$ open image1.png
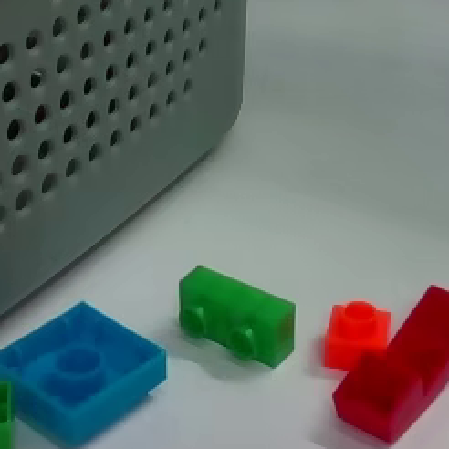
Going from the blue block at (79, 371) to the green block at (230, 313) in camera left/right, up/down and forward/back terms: 39 millimeters to the right, 14 millimeters up and 7 millimeters forward.
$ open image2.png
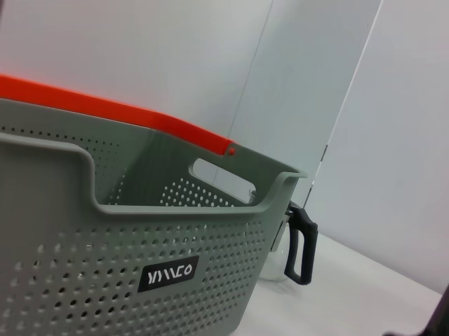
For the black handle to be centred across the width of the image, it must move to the left.
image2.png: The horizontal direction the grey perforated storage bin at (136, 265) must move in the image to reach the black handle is right.
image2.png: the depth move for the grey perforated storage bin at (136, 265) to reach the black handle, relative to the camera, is farther
